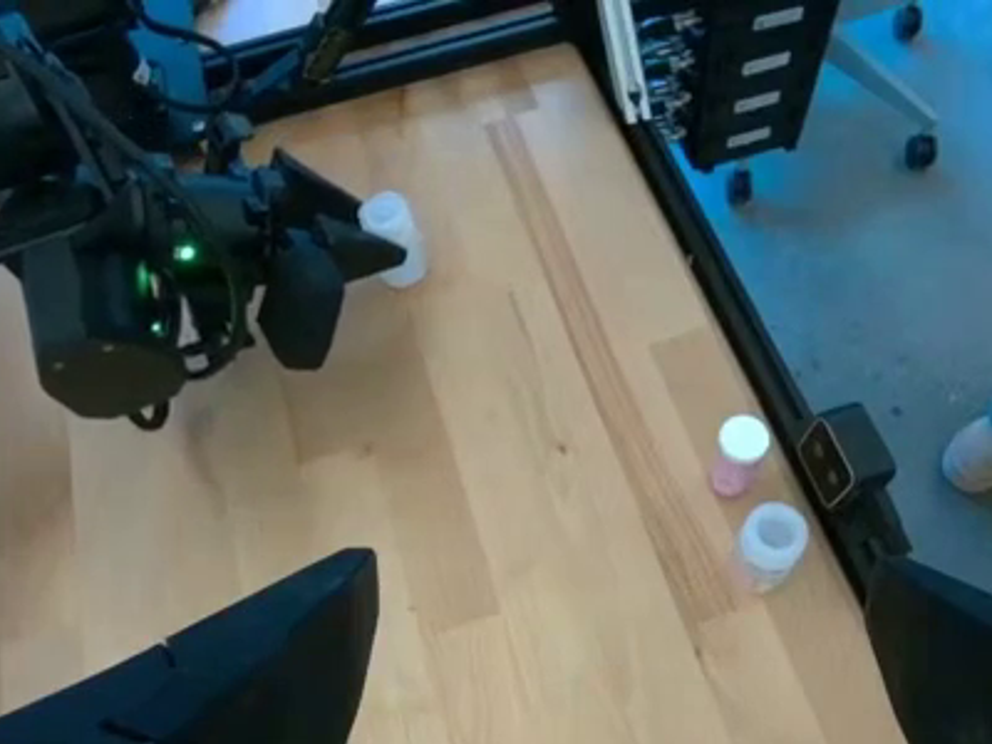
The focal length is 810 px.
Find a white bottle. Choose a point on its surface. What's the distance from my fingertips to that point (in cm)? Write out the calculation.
Where the fingertips would meet: at (627, 594), depth ≈ 11.0 cm
White bottle: at (388, 221), depth ≈ 51.9 cm
Forward = object depth - fingertip depth = 51.9 - 11.0 = 40.9 cm
Right of the fingertips ≈ -11.7 cm
Down from the fingertips ≈ -16.9 cm
Total distance = √(forward² + right² + down²) = √(40.9² + (-11.7)² + (-16.9)²) = 45.8 cm
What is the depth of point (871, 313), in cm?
145.3
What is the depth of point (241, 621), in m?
0.08
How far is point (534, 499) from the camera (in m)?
0.48
